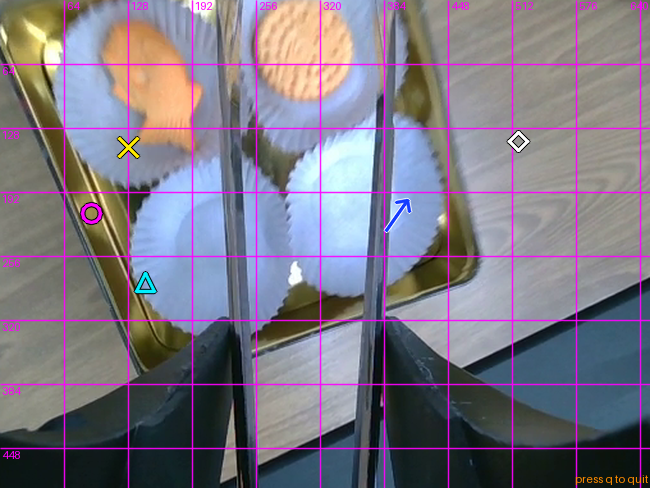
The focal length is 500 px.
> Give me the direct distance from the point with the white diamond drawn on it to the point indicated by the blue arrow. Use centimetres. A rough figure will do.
Approximately 8 centimetres.
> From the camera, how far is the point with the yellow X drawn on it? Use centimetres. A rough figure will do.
Approximately 24 centimetres.
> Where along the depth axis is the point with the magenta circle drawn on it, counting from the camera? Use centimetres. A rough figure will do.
Approximately 23 centimetres.
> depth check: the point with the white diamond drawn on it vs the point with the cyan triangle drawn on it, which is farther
The point with the white diamond drawn on it.
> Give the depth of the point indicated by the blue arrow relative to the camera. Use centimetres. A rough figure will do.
Approximately 27 centimetres.
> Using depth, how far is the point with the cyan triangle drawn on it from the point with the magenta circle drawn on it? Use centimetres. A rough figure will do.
Approximately 4 centimetres.
